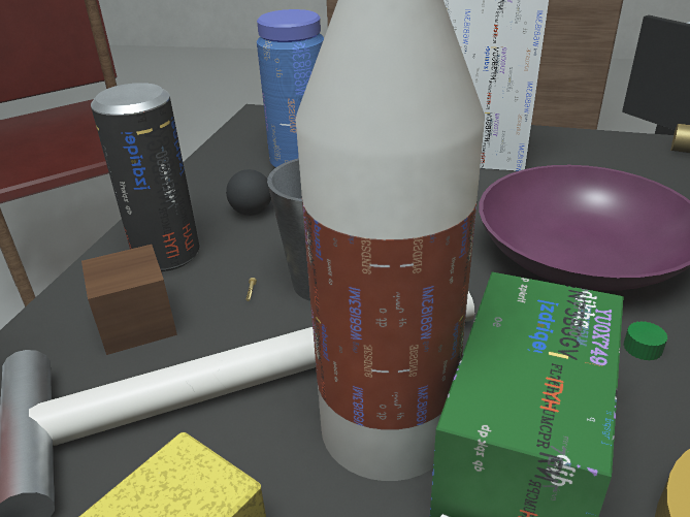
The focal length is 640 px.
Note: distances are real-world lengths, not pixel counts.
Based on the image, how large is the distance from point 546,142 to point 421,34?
19.24 inches

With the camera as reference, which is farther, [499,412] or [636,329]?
[636,329]

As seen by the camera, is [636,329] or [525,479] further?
[636,329]

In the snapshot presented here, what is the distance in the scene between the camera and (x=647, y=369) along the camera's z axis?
39.3 centimetres

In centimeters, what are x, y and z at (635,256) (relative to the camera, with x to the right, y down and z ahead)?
(22.3, -0.2, 48.7)

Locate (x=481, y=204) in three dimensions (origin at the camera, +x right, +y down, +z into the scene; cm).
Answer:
(10.5, -4.1, 49.4)

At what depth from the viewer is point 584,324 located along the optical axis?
1.053ft

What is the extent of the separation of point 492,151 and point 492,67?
8.0 centimetres

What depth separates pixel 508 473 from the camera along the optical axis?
0.267 meters

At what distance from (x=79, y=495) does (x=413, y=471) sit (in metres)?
0.174

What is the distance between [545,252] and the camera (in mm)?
496

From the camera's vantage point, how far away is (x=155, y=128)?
0.437 m

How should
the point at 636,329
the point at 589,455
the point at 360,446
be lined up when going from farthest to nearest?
1. the point at 636,329
2. the point at 360,446
3. the point at 589,455

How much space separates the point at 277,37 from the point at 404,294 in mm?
367

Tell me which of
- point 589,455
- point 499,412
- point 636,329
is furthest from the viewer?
point 636,329

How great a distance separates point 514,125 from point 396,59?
0.403 metres

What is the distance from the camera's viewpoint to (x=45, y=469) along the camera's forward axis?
32.3 centimetres

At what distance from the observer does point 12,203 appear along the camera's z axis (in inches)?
87.26

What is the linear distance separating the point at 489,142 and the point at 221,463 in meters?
0.420

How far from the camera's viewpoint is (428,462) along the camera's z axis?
0.333 metres

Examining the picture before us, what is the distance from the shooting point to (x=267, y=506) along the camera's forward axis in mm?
323

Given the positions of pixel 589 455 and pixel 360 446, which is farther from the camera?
pixel 360 446

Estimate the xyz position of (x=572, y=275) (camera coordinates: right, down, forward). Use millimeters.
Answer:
(150, 11, 419)
